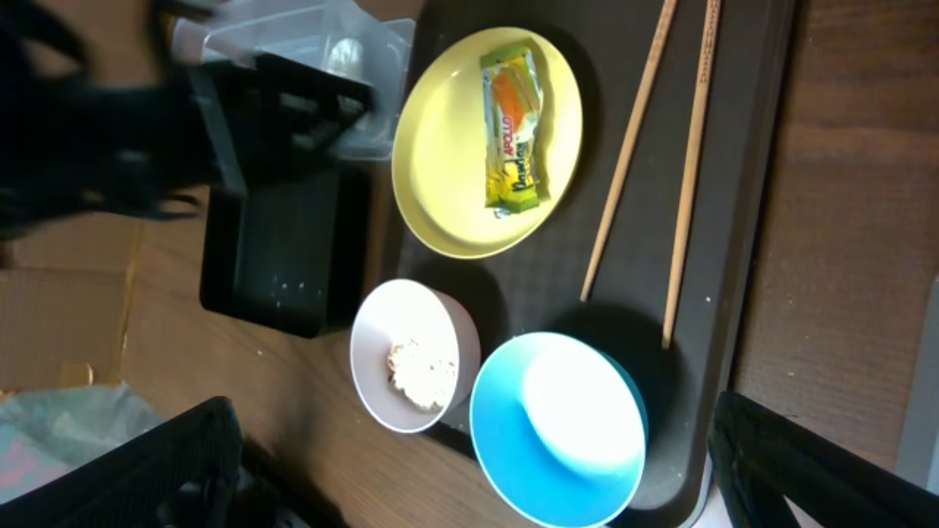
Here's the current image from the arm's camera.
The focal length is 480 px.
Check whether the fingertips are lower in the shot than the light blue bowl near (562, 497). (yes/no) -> No
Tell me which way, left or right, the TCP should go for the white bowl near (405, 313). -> Left
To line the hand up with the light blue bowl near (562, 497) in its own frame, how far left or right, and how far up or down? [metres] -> Right 0.064 metres / down 0.203 metres
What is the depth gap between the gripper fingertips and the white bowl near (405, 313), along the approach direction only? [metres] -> Roughly 0.284 metres
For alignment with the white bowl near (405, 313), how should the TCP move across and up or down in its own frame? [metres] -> Left 0.053 metres / down 0.140 metres
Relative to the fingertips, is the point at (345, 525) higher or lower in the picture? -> Lower
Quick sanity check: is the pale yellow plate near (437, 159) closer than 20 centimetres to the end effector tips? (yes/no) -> No
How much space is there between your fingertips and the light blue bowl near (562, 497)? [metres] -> Roughly 0.261 metres
